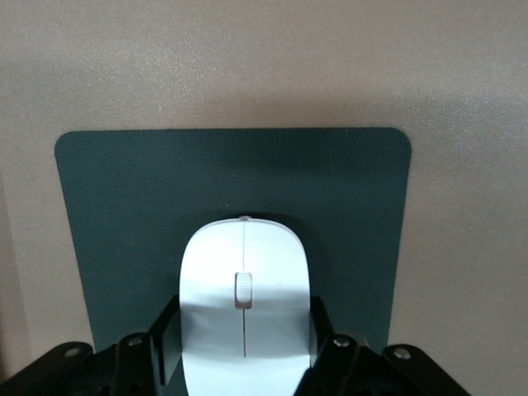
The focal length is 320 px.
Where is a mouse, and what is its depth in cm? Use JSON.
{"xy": [244, 280], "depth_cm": 13.4}
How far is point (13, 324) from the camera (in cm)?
17.6
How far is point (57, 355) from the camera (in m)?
0.103
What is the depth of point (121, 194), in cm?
15.3
